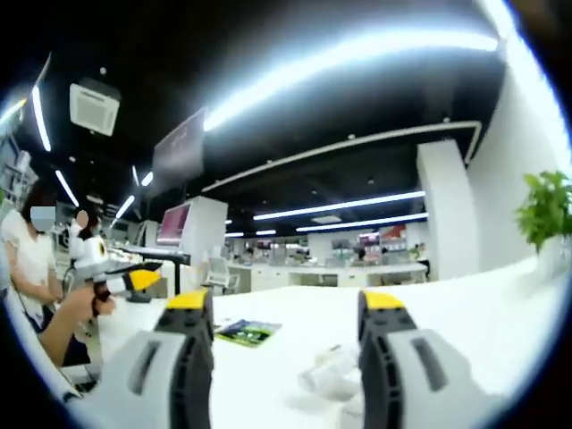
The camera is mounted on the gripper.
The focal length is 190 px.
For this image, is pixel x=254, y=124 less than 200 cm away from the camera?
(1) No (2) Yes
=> 1
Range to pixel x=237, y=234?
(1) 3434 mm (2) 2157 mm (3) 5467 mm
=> 3
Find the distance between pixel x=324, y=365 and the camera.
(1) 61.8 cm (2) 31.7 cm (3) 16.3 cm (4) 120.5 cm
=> 3
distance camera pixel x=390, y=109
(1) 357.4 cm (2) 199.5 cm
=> 2
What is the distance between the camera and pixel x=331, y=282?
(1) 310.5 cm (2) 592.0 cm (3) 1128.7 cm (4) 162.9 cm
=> 1
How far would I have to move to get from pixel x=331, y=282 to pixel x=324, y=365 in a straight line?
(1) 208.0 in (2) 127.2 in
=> 2
